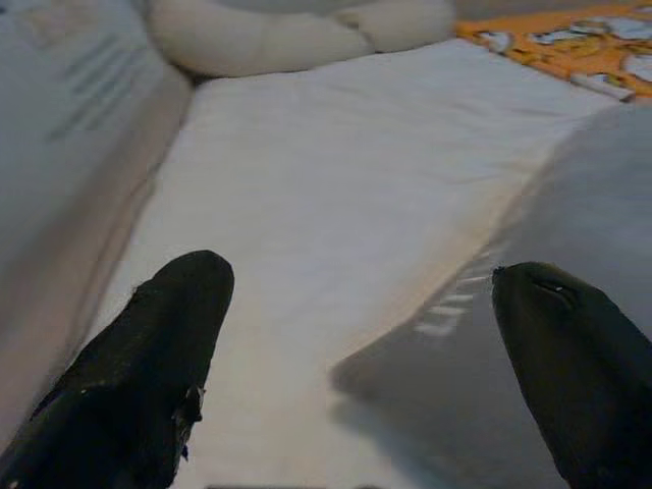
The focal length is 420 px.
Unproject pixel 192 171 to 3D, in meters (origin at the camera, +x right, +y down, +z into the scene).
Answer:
(-0.205, -0.107, 0.604)

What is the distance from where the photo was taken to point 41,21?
0.464 metres

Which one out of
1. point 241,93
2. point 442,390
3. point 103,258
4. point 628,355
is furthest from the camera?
point 241,93

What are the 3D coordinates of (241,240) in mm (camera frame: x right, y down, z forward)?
(-100, -4, 459)

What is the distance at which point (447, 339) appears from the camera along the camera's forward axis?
0.217m

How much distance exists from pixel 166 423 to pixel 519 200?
292 mm

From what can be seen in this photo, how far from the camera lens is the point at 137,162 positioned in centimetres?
56.9

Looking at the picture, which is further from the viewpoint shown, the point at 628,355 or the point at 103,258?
the point at 103,258

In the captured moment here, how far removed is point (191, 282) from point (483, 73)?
2.868 feet

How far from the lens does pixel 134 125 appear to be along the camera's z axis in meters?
0.592

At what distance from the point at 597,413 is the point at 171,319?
7.1 centimetres

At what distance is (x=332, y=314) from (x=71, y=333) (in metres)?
0.224

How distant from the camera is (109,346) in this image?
0.209ft

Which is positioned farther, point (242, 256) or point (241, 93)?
point (241, 93)

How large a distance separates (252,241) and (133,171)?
225 millimetres

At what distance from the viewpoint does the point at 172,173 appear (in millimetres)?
604

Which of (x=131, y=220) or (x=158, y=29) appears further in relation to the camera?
(x=158, y=29)

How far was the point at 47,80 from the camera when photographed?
1.438 ft

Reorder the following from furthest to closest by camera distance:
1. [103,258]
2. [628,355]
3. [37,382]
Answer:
1. [103,258]
2. [37,382]
3. [628,355]

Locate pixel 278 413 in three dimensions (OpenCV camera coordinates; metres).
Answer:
(-0.038, 0.118, 0.291)

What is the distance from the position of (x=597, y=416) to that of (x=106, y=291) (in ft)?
1.419

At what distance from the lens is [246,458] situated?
26.9 cm

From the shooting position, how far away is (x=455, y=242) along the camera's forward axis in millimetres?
425
